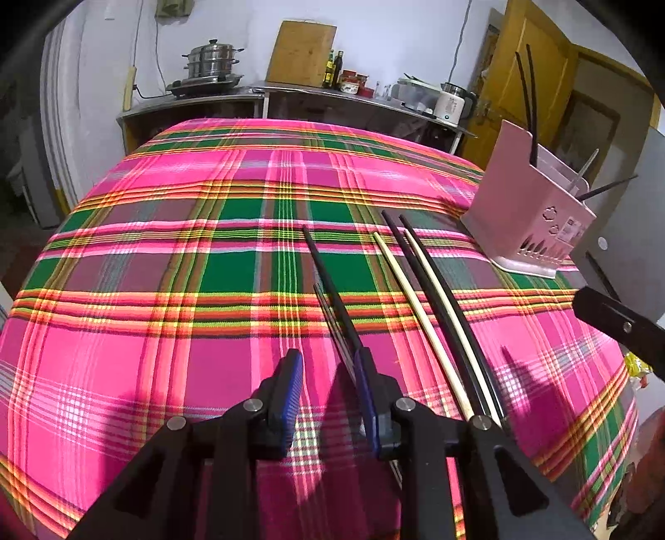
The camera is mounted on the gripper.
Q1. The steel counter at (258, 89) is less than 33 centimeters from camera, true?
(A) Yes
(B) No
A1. (B)

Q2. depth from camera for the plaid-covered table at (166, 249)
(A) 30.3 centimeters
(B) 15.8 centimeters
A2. (B)

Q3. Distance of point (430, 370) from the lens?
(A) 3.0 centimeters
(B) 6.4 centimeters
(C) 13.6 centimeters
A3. (C)

